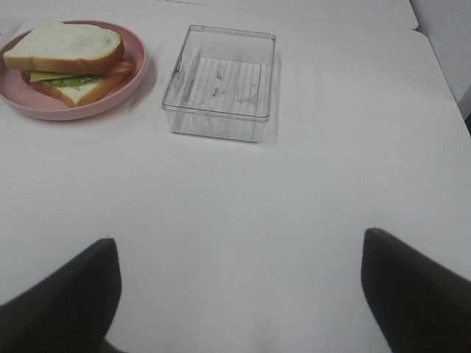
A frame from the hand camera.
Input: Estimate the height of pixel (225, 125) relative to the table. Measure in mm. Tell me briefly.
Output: Its height is 21 mm.
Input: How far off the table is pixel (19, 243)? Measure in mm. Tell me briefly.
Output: Its height is 0 mm.
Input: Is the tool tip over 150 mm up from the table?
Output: Yes
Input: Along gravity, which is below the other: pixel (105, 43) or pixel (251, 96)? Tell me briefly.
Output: It's pixel (251, 96).
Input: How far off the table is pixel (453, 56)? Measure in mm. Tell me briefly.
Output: It's 31 mm up.
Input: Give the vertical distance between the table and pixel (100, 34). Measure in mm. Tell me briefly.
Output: Its height is 55 mm.
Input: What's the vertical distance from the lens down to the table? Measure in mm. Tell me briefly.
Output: The camera is at 347 mm.
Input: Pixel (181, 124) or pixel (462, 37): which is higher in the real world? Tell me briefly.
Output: It's pixel (462, 37).
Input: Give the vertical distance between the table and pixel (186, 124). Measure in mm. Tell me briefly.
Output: It's 20 mm up.
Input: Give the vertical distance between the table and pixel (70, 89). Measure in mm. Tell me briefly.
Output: It's 25 mm up.
